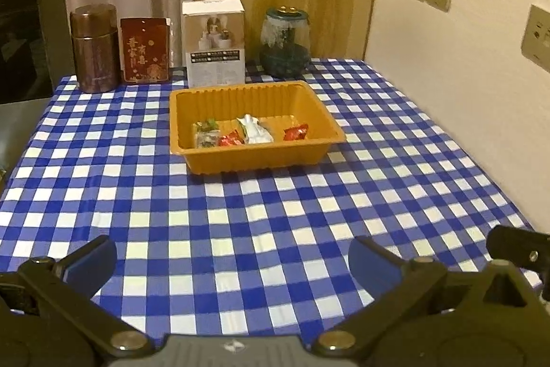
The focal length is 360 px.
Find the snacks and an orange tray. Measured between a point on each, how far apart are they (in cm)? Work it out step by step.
Snacks: pixel (250, 132), depth ≈ 62.3 cm
Orange tray: pixel (331, 124), depth ≈ 57.8 cm
Difference in the image plane ≈ 13.4 cm
Depth difference = 62.3 - 57.8 = 4.5 cm
Total distance = sqrt(difference in the image plane^2 + depth difference^2) = sqrt(13.4^2 + 4.5^2) = 14.1 cm
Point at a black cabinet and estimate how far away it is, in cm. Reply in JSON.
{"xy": [9, 37], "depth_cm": 83.3}
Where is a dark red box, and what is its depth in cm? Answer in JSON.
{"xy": [144, 50], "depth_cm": 77.7}
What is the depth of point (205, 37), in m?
0.752
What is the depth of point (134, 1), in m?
1.574
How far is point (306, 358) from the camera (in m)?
0.056
